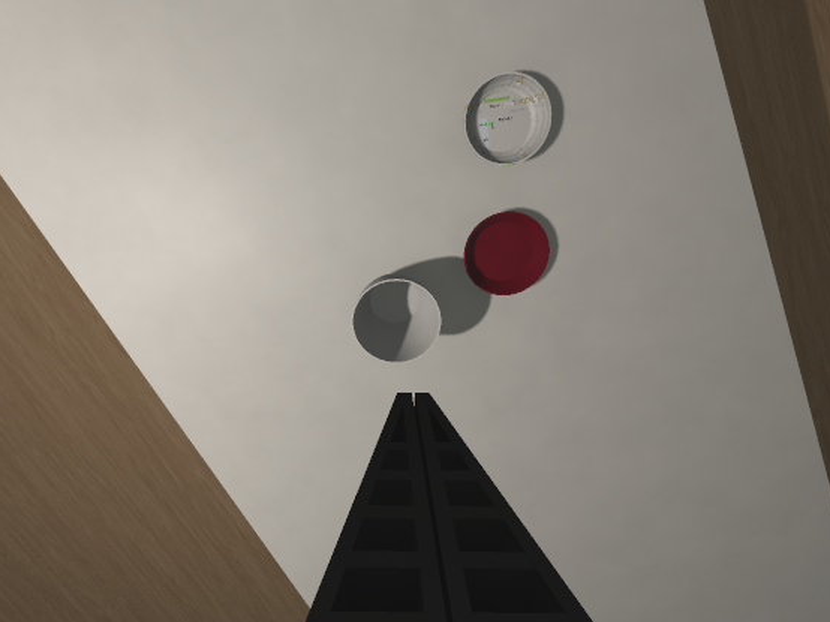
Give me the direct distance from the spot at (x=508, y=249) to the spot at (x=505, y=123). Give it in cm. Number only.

13.2

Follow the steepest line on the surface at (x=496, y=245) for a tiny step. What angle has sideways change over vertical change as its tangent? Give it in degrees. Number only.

90

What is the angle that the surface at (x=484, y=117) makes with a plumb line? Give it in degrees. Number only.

90

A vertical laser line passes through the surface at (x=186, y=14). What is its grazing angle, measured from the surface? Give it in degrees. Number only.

90

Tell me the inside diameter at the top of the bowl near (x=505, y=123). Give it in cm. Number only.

8.2

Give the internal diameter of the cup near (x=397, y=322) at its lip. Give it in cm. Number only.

8.4

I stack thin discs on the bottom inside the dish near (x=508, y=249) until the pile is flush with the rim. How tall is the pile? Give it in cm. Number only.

1.6

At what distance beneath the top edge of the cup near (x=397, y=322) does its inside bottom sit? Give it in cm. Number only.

7.7

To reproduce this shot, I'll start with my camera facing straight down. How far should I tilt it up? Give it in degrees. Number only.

19

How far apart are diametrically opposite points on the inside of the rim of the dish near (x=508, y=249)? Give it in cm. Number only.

8.9

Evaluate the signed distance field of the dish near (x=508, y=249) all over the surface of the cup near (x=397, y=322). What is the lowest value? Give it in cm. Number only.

5.1

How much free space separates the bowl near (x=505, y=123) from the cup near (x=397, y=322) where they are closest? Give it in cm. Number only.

13.8

